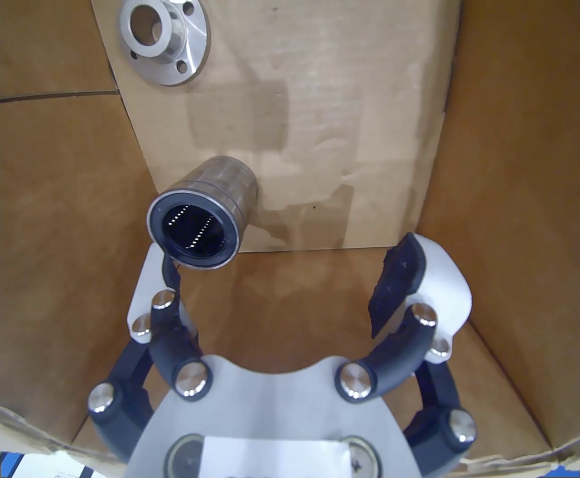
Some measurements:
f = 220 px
- Estimate the camera's range to the spot at <258, 279>. In centimetres, please. Digits only.
= 18.0
- When you look at this photo, can you tell me which of the two, the spot at <124, 242> or the spot at <177, 27>, is positioned farther away from the camera that took it?
= spot at <124, 242>
- Depth check: which is nearer the camera, the spot at <462, 410> or the spot at <293, 44>?
= spot at <462, 410>
- how far away is the spot at <487, 136> from the camera in this shot
In centimetres, please. Digits only.
= 10.4
